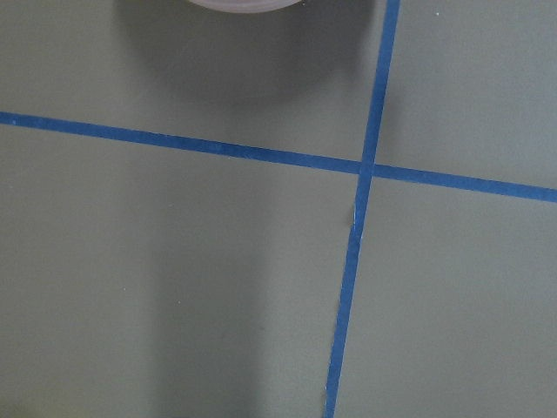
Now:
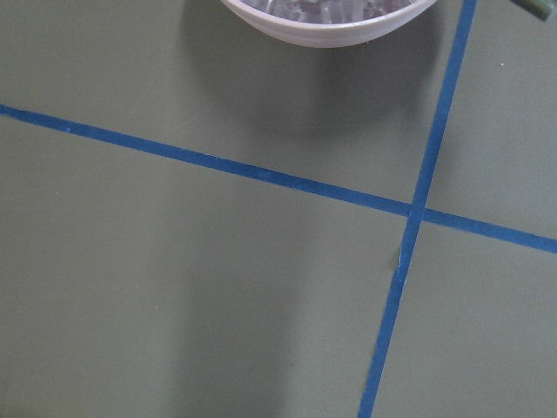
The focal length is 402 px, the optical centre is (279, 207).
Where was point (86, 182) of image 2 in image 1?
[39, 173]
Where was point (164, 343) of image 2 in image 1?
[136, 322]
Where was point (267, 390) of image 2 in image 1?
[241, 354]
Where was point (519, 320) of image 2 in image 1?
[472, 262]
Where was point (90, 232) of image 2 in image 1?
[49, 222]
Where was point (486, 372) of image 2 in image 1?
[446, 313]
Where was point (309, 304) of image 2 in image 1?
[272, 268]
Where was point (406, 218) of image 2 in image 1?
[357, 175]
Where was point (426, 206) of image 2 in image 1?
[375, 162]
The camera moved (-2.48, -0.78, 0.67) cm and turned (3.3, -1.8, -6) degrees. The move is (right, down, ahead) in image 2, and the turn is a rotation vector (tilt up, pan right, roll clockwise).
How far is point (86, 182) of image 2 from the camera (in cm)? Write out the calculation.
Same point in image 1: (39, 173)
Lens distortion: small
Corrected for the turn = (39, 173) rotated by (-3.3, 1.8, 6) degrees = (60, 173)
Parallax in x = 60 − 86 = -26 px
Pixels from centre = 60 − 279 = -219 px
Depth = (focal length × move right − pixels from centre × move ahead) ÷ parallax = (402 × (-2.48) − (-219) × 0.67) ÷ (-26) = (-996.96 − (-146.73)) ÷ (-26) = -850.23 ÷ (-26) = 32.7 cm
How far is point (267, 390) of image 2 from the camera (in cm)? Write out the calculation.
Same point in image 1: (241, 354)
Lens distortion: small
Corrected for the turn = (241, 354) rotated by (-3.3, 1.8, 6) degrees = (236, 376)
Parallax in x = 236 − 267 = -31 px
Pixels from centre = 236 − 279 = -43 px
Depth = (focal length × move right − pixels from centre × move ahead) ÷ parallax = (402 × (-2.48) − (-43) × 0.67) ÷ (-31) = (-996.96 − (-28.81)) ÷ (-31) = -968.15 ÷ (-31) = 31.2 cm
